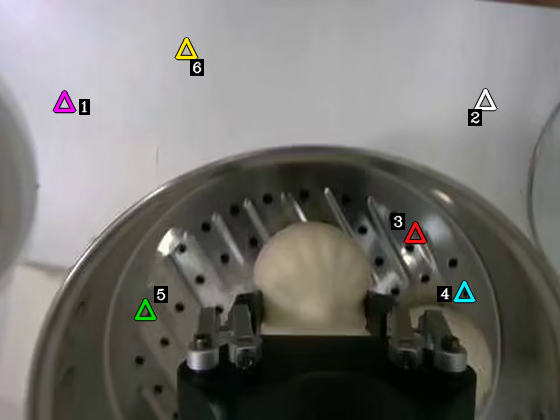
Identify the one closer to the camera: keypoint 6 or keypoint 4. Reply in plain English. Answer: When keypoint 6 and keypoint 4 are compared by distance to the camera, the closer is keypoint 4.
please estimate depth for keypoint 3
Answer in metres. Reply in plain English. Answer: Measured from the camera, keypoint 3 is 0.252 m away.
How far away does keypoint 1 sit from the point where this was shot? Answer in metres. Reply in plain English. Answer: The image puts keypoint 1 at a depth of 0.386 m.
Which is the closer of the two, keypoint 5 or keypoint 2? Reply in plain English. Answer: Between keypoint 5 and keypoint 2, the lens is nearest to keypoint 5.
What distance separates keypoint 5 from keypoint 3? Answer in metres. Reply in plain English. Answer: Keypoint 5 and keypoint 3 sit about 0.192 m from each other.
